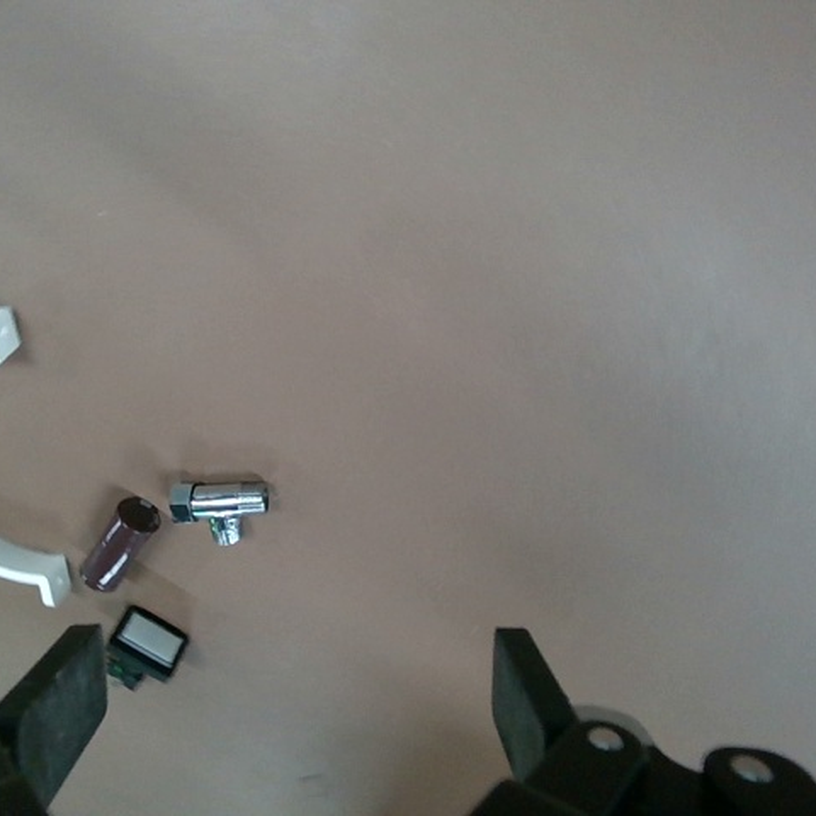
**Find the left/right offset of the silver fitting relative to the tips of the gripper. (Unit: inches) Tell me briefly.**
Just about 2.4in left.

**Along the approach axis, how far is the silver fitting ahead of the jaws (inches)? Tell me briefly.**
Around 9.0in to go.

